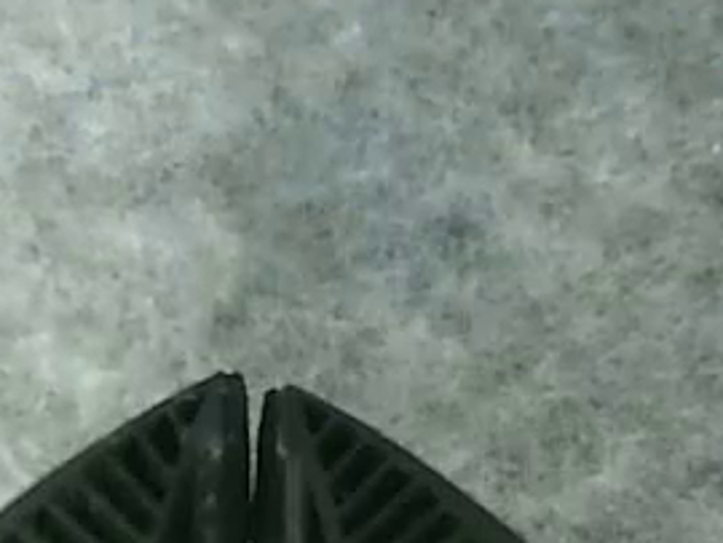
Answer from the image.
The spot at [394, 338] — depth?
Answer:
0.135 metres
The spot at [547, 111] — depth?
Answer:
0.129 metres
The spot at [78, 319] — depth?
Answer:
0.133 metres
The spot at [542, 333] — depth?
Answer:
0.135 metres
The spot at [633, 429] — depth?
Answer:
0.139 metres
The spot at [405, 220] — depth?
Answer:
0.131 metres
